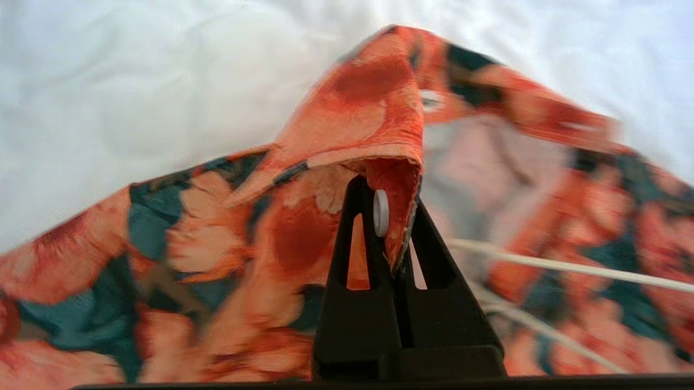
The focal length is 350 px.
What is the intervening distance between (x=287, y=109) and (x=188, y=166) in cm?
9.2

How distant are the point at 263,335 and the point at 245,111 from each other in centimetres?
17.9

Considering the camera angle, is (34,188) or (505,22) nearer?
(34,188)

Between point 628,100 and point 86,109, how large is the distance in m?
0.553

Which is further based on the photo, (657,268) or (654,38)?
(654,38)

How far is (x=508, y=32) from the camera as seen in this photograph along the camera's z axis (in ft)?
1.285

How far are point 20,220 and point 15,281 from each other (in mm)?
54

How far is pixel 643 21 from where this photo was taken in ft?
1.482

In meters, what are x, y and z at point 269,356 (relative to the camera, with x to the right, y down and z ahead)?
(-0.051, 0.103, 0.229)

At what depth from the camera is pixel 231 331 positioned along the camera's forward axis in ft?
0.755

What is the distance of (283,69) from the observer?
314mm

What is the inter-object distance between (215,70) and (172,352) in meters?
0.226

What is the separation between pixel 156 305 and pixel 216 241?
5.5cm

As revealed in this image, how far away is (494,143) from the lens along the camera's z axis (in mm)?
316

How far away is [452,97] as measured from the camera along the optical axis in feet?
1.001

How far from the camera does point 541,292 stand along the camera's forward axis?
0.292m

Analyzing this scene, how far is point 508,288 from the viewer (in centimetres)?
28.5

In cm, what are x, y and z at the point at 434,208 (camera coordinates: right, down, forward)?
(7.3, 0.7, 30.1)

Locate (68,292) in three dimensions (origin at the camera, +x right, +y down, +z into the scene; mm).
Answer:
(-176, 59, 220)

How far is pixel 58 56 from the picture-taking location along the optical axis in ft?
0.910

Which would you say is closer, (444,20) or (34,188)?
(34,188)
